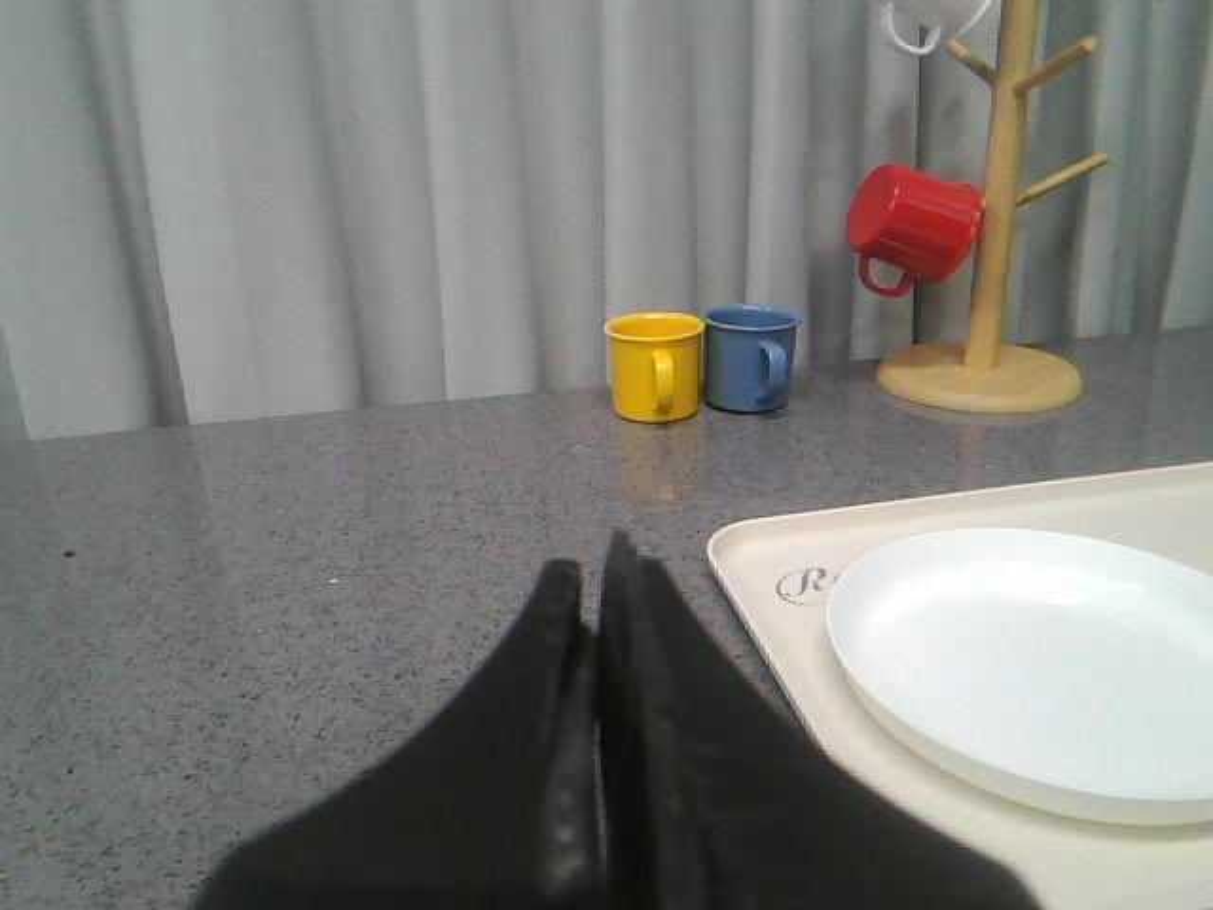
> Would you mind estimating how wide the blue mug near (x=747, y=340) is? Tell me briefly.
A gripper closing on the blue mug near (x=747, y=340) needs an opening of about 6.7cm.
